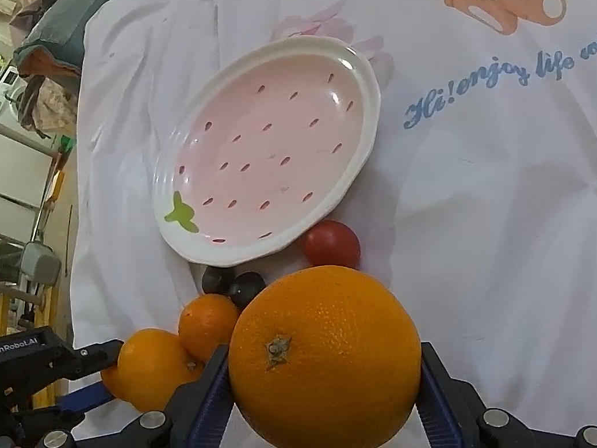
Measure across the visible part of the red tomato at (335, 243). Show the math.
Physical span ≈ 3.2 cm
Endpoints: (302, 241), (360, 246)
Span in pixels = √((360 - 302)² + (246 - 241)²) = 58 px
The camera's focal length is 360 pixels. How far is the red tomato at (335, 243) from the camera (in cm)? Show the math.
Distance from the camera = focal length · physical span / span in pixels = 360 · 3.2 / 58 = 19.9 cm
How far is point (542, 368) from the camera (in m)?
0.131
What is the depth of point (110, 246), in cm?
28.7
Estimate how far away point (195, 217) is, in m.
0.266
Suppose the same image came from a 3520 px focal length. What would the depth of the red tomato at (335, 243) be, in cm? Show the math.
Distance from the camera = focal length · physical span / span in pixels = 3520 · 3.2 / 58 = 194.2 cm
